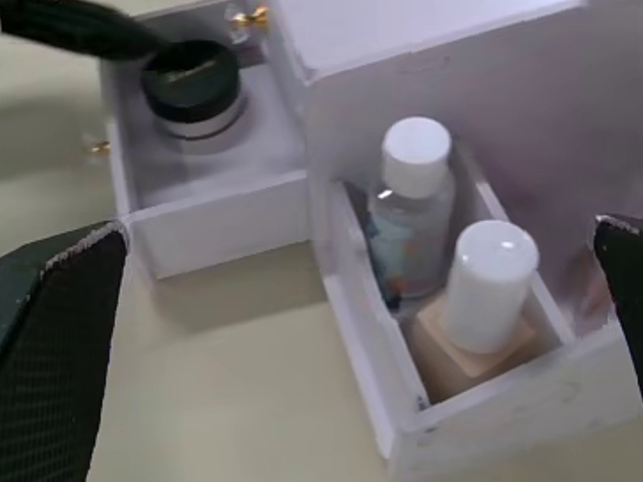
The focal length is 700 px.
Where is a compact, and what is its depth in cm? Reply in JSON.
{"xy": [189, 82], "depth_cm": 38.6}
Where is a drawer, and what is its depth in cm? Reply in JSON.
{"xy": [221, 200], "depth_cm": 32.5}
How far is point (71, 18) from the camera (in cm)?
34.1
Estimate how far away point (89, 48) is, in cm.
34.9
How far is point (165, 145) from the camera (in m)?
0.399
